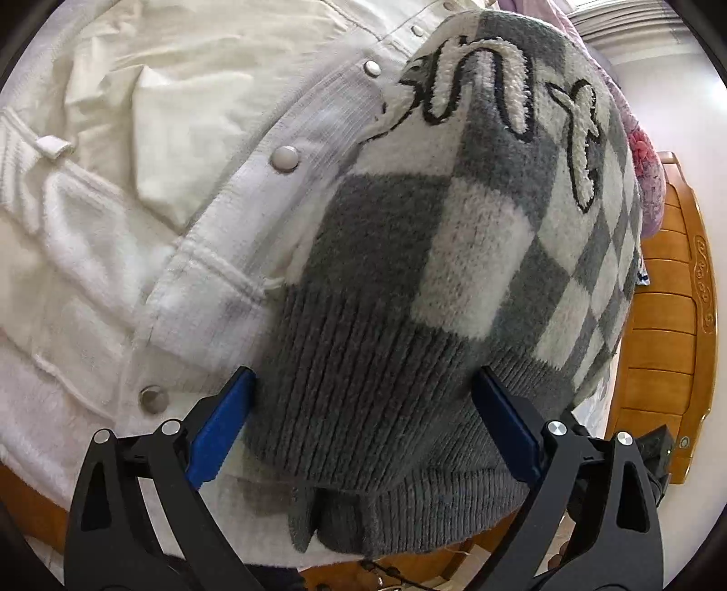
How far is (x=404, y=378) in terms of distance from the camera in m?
0.092

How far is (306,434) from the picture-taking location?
0.094 meters

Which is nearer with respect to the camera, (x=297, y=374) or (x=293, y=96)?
(x=297, y=374)

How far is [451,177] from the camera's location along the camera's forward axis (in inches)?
3.37

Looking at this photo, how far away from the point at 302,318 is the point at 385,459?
6.4 centimetres

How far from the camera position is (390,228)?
0.089 m

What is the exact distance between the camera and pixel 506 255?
0.093 metres

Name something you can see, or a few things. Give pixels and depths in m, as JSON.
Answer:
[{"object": "grey-and-cream checkered sweater", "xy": [455, 255], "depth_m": 0.088}, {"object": "white snap-button jacket", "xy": [136, 182], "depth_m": 0.086}]

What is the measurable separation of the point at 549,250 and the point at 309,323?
0.107 metres

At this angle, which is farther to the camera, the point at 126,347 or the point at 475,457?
the point at 475,457

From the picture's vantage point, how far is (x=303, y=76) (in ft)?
0.412

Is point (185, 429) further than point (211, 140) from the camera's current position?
No

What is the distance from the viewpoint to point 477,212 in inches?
3.39

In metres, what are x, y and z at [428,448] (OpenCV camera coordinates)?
(0.031, 0.072, 0.112)

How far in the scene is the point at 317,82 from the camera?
0.429ft

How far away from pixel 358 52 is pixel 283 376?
21.2 centimetres

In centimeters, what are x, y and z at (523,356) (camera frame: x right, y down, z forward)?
(7.7, 3.1, 11.4)

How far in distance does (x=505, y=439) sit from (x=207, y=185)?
156 millimetres
